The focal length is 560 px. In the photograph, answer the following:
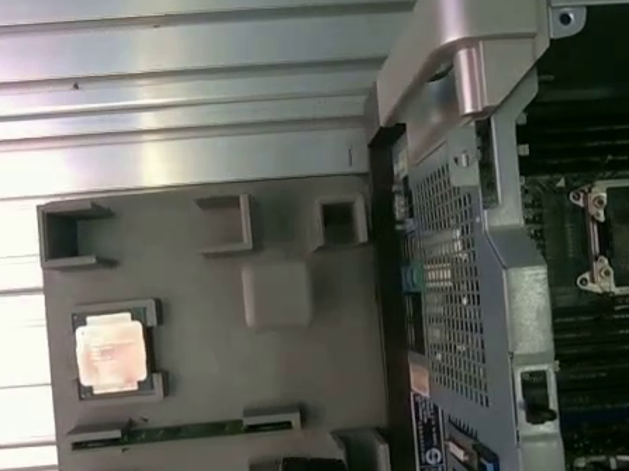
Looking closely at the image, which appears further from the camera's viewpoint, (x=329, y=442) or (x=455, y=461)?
(x=329, y=442)

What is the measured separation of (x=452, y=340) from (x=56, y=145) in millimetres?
281

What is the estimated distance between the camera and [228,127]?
379mm

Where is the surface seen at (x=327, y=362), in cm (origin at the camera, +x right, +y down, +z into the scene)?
(0.8, 8.3, 36.3)

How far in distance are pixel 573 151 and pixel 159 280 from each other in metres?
0.285

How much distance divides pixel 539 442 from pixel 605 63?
0.724 feet

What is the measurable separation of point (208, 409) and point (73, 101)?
225 mm

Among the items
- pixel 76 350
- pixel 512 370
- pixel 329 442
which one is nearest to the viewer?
pixel 512 370

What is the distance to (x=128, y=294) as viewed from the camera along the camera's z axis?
1.161 feet

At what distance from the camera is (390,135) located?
347 millimetres

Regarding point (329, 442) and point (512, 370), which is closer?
point (512, 370)

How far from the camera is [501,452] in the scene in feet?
0.730

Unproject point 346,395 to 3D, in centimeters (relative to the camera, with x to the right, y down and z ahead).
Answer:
(2.1, 10.5, 36.2)

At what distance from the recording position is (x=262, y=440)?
35.3 cm

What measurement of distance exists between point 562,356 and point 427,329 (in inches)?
4.47

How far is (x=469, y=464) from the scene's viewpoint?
0.843ft

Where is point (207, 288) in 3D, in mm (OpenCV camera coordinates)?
(-70, 35, 360)

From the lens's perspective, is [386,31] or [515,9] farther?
[386,31]

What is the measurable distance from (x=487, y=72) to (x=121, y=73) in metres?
0.253

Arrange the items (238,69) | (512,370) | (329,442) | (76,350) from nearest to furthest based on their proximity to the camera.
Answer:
1. (512,370)
2. (76,350)
3. (329,442)
4. (238,69)

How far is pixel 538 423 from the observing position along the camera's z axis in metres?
0.209

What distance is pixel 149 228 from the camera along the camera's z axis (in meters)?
0.360

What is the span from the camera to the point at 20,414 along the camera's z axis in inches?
13.62
